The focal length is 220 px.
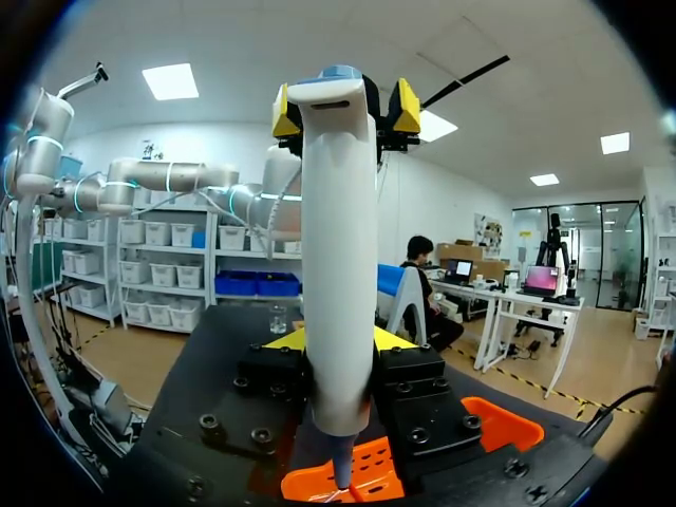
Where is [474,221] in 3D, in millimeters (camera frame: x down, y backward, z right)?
(-532, -3975, 2709)

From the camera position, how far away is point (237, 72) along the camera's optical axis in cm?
143.7

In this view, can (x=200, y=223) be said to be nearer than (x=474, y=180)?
Yes

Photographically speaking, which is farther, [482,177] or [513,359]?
[482,177]

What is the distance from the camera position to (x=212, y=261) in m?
1.89

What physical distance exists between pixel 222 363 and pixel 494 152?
386.5cm

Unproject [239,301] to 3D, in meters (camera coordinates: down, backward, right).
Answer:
(0.602, -2.237, -1.144)

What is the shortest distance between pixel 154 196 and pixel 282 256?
5.148 feet

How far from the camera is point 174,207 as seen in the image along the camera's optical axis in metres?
1.74

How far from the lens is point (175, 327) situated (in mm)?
1694

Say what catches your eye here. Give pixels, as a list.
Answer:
- pipette (335, 210)

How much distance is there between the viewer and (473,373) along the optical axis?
1.50 m

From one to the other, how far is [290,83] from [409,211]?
2.48 m

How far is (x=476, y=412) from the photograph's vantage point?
21.5cm

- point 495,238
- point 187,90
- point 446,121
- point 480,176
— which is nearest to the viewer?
point 187,90

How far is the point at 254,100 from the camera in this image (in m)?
1.97

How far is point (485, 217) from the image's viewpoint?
4114 mm

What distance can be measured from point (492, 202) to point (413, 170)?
2.51 metres
